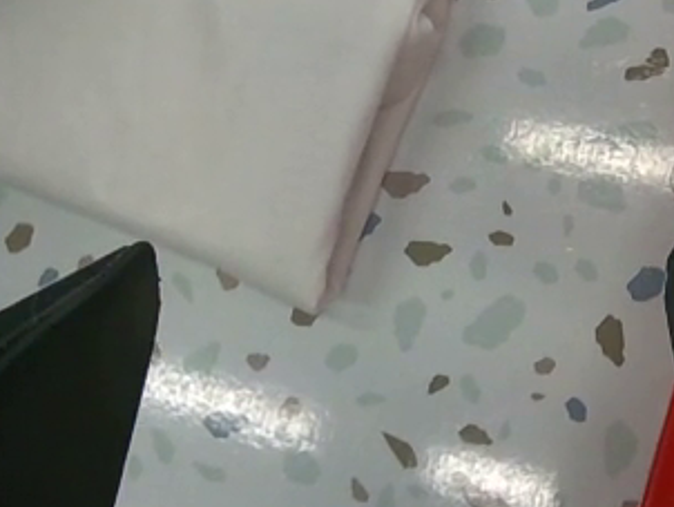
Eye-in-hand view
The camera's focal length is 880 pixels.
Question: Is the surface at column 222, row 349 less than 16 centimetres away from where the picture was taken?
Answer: No

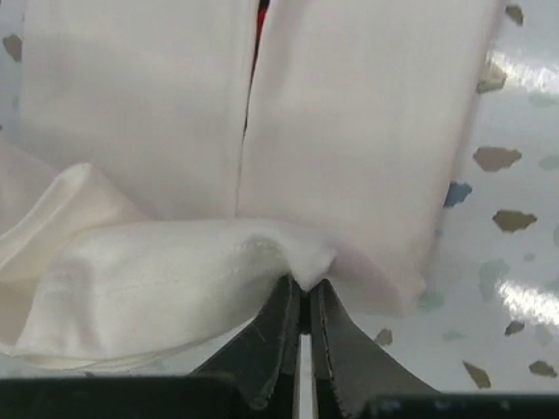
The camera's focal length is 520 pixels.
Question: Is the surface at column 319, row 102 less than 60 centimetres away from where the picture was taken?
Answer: Yes

